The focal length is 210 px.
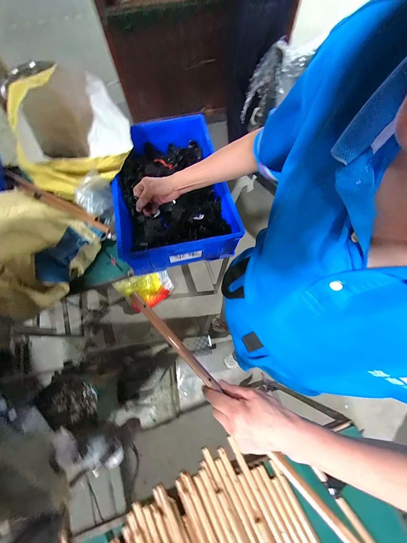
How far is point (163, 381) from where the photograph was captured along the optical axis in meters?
1.14

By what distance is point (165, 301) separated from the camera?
130.7 centimetres

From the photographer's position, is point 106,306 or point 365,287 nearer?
point 365,287

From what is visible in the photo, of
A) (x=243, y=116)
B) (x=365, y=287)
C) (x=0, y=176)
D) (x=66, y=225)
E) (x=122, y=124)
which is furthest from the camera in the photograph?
(x=243, y=116)

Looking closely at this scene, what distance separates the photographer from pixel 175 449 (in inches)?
45.11

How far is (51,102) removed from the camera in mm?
575

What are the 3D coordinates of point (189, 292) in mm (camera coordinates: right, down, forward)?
(-93, 141, 1380)

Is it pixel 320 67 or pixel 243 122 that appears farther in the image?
pixel 243 122

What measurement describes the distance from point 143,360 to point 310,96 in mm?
1177

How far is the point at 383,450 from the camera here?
0.26m

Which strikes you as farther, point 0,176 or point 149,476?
point 149,476

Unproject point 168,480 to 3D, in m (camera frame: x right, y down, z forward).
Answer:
(-0.177, 1.067, 1.051)

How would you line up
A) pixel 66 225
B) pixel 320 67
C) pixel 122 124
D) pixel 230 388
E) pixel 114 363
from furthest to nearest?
pixel 114 363 > pixel 122 124 > pixel 66 225 > pixel 230 388 > pixel 320 67

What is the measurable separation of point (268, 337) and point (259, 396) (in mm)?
86

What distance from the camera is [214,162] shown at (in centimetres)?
46.6

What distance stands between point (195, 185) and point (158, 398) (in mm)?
1077

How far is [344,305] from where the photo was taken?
197 mm

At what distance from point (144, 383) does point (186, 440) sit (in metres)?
0.47

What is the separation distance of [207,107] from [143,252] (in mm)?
1610

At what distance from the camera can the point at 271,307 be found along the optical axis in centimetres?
28.5

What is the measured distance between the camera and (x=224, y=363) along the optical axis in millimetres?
1235

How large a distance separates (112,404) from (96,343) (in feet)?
1.33

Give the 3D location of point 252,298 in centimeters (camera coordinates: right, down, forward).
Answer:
(8.1, 4.4, 33.9)
